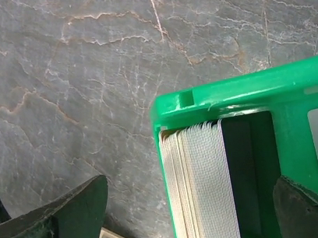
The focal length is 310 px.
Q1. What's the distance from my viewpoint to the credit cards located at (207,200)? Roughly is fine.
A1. Its depth is about 16 centimetres.

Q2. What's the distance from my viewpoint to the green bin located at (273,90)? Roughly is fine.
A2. Its depth is about 12 centimetres.

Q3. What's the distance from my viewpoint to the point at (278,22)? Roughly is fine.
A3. Its depth is about 19 centimetres.

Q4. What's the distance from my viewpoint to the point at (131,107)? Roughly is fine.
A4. Its depth is about 26 centimetres.

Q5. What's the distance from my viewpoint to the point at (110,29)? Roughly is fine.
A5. Its depth is about 26 centimetres.

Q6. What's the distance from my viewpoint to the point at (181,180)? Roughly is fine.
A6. Its depth is about 17 centimetres.

